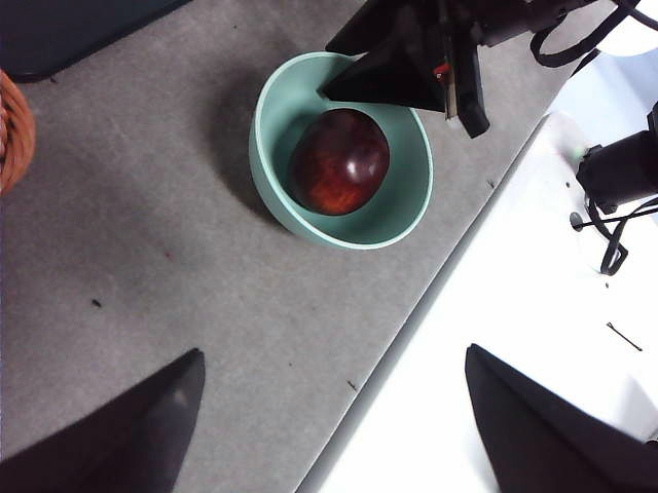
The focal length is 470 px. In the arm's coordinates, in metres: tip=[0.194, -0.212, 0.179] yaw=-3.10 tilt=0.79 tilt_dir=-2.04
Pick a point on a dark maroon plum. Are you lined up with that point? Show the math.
Dark maroon plum: at (341, 156)
Spot straight below the gripper: (211, 380)
Gap right in the image ≈ 0.052 m
Gap up in the image ≈ 0.122 m
Image right, in the arm's axes = (cos(yaw), sin(yaw)) = (cos(-3.10), sin(-3.10)) = (-0.999, -0.042)
Image up, in the arm's axes = (-sin(yaw), cos(yaw)) = (0.042, -0.999)
Move = gap right × image right + gap up × image up = 0.052 × (-0.999, -0.042) + 0.122 × (0.042, -0.999) = (-0.047, -0.124) m
Goal = tip + move = (0.194, -0.212) + (-0.047, -0.124) = (0.147, -0.336) m
Length of the move = √((-0.047)² + (-0.124)²) = 0.133 m
Lined up (within 0.02 m)? 0.133 ≥ 0.02, so no
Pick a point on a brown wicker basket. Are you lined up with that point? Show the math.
Brown wicker basket: at (16, 120)
Spot straight below the gripper: (211, 380)
Gap right in the image ≈ -0.099 m
Gap up in the image ≈ 0.095 m
Image right, in the arm's axes = (cos(yaw), sin(yaw)) = (cos(-3.10), sin(-3.10)) = (-0.999, -0.042)
Image up, in the arm's axes = (-sin(yaw), cos(yaw)) = (0.042, -0.999)
Move = gap right × image right + gap up × image up = -0.099 × (-0.999, -0.042) + 0.095 × (0.042, -0.999) = (0.103, -0.091) m
Goal = tip + move = (0.194, -0.212) + (0.103, -0.091) = (0.297, -0.303) m
Length of the move = √(0.103² + (-0.091)²) = 0.137 m
Lined up (within 0.02 m)? 0.137 ≥ 0.02, so no
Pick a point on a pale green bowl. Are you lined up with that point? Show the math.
Pale green bowl: at (291, 102)
Spot straight below the gripper: (211, 380)
Gap right in the image ≈ 0.031 m
Gap up in the image ≈ 0.171 m
Image right, in the arm's axes = (cos(yaw), sin(yaw)) = (cos(-3.10), sin(-3.10)) = (-0.999, -0.042)
Image up, in the arm's axes = (-sin(yaw), cos(yaw)) = (0.042, -0.999)
Move = gap right × image right + gap up × image up = 0.031 × (-0.999, -0.042) + 0.171 × (0.042, -0.999) = (-0.024, -0.172) m
Goal = tip + move = (0.194, -0.212) + (-0.024, -0.172) = (0.170, -0.384) m
Length of the move = √((-0.024)² + (-0.172)²) = 0.174 m
Lined up (within 0.02 m)? 0.174 ≥ 0.02, so no
